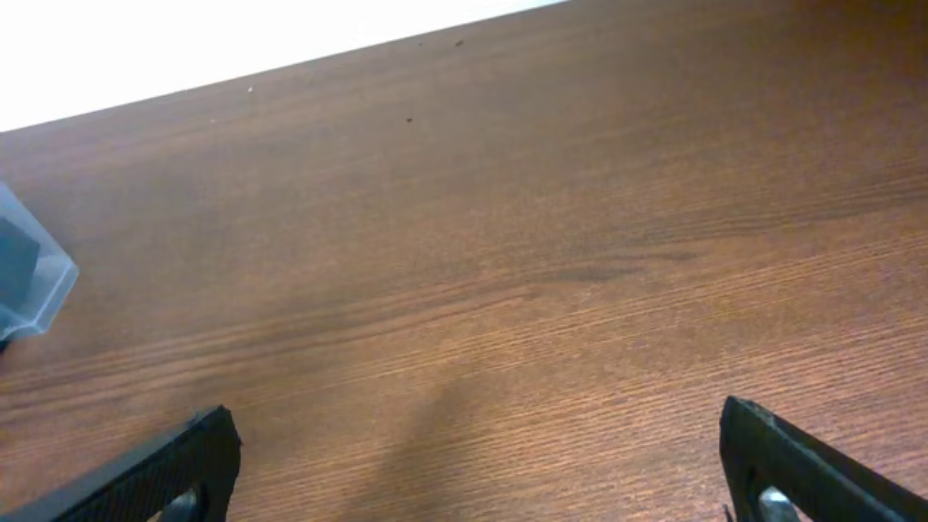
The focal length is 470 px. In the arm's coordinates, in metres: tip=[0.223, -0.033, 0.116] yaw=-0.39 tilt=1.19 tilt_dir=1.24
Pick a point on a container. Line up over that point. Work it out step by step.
Container: at (29, 283)
Going straight down, the gripper lands: below the picture
Error right in the picture ≈ -0.313 m
Error up in the picture ≈ 0.164 m
Picture right, in the arm's axes = (cos(yaw), sin(yaw)) = (cos(-0.39), sin(-0.39)) = (0.925, -0.380)
Picture up, in the arm's axes = (-sin(yaw), cos(yaw)) = (0.380, 0.925)
Move = error right × picture right + error up × picture up = -0.313 × (0.925, -0.380) + 0.164 × (0.380, 0.925) = (-0.227, 0.271) m
Goal = tip + move = (0.223, -0.033) + (-0.227, 0.271) = (-0.004, 0.238) m
Length of the move = √((-0.227)² + 0.271²) = 0.354 m
Lined up before moving (within 0.02 m)? 0.354 ≥ 0.02, so no
